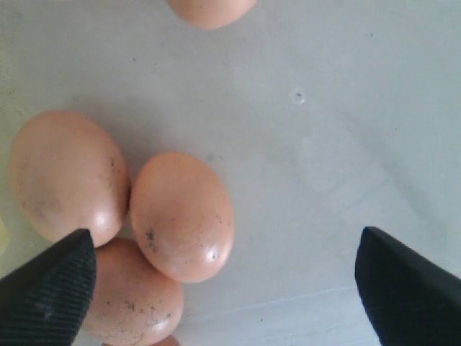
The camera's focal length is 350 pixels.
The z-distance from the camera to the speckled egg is 13 cm.
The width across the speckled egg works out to 4 cm.
